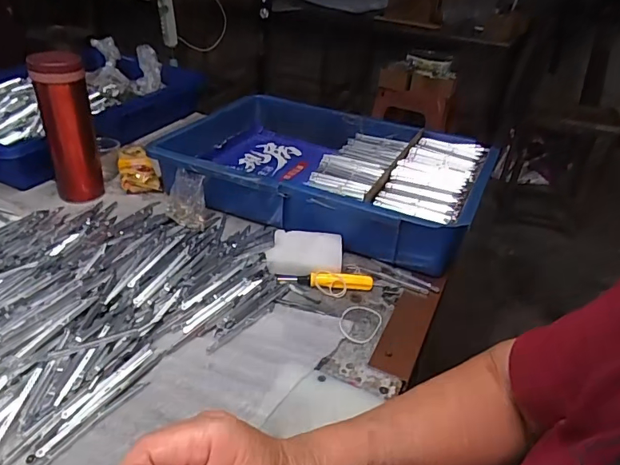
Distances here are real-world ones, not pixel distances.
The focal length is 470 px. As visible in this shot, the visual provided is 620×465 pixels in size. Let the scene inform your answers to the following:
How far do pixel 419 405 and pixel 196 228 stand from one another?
36.4 cm

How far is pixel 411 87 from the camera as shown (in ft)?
4.863

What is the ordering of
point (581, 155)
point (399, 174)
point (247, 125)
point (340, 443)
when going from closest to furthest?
point (340, 443)
point (399, 174)
point (247, 125)
point (581, 155)

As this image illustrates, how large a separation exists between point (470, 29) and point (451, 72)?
16.1 cm

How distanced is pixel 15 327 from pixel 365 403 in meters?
0.298

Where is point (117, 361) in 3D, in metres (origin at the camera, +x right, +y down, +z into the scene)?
(-0.164, 0.110, 0.401)

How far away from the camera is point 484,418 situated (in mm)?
315

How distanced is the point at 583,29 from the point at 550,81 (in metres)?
0.188

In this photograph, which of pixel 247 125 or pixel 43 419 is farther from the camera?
pixel 247 125

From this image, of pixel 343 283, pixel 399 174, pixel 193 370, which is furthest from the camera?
pixel 399 174

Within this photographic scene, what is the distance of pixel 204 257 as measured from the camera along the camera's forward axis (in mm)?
506

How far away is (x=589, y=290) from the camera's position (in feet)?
4.743

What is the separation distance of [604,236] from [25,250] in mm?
1603

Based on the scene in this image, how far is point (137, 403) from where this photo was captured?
0.379 metres

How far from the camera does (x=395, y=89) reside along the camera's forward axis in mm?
1552

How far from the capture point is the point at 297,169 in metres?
0.736

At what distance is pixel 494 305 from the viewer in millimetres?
1456

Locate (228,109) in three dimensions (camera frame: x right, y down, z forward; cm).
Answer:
(-13.4, -20.2, 76.9)

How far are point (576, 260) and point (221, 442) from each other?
1.529m

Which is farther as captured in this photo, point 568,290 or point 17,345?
point 568,290

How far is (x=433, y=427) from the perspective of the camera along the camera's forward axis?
31.1 cm

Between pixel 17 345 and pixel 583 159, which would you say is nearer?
pixel 17 345

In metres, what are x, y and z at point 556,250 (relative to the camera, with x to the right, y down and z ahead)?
(0.802, 0.058, 1.527)
